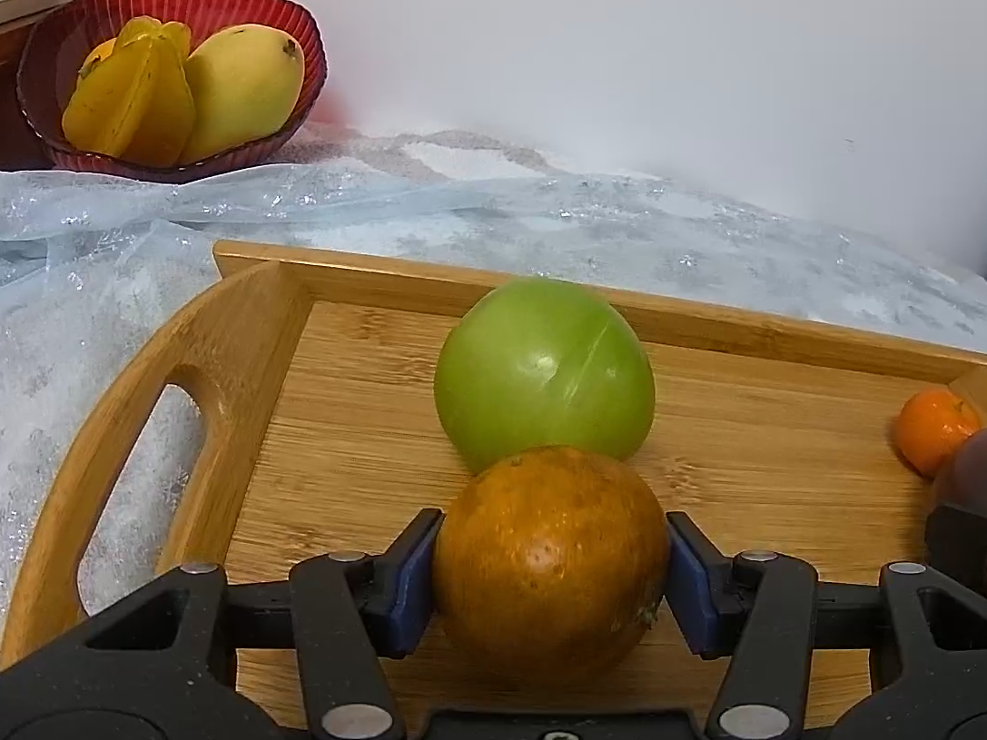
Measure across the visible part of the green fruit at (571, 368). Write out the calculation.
Actual size: about 5.7 cm
Edge pixels: (434, 381), (649, 362)
Apparent size = sqrt((649 - 434)^2 + (381 - 362)^2) = 216 px
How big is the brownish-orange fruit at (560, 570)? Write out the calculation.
Actual size: about 4.4 cm
Edge pixels: (438, 540), (660, 596)
Apparent size = sqrt((660 - 438)^2 + (596 - 540)^2) = 229 px
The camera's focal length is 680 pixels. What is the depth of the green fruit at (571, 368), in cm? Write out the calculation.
Depth = focal length * actual size / apparent size = 680 * 5.7 / 216 = 17.9 cm
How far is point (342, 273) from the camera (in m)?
0.249
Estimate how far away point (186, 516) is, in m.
0.153
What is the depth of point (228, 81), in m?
0.336
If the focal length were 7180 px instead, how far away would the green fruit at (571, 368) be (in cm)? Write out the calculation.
Depth = focal length * actual size / apparent size = 7180 * 5.7 / 216 = 189.5 cm
